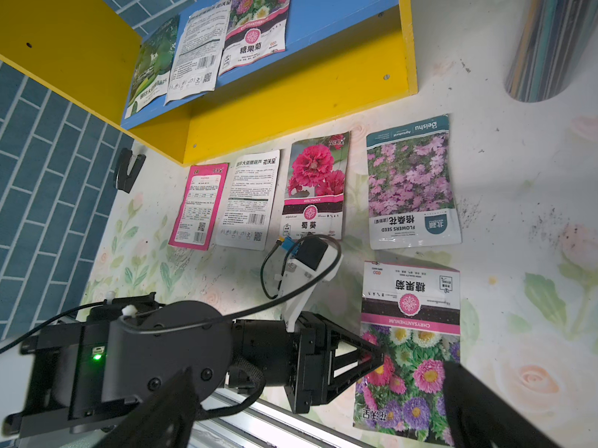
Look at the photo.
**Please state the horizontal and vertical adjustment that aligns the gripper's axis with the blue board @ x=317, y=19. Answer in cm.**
right: 0.3 centimeters and up: 16.7 centimeters

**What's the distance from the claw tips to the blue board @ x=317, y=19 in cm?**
36.1 centimeters

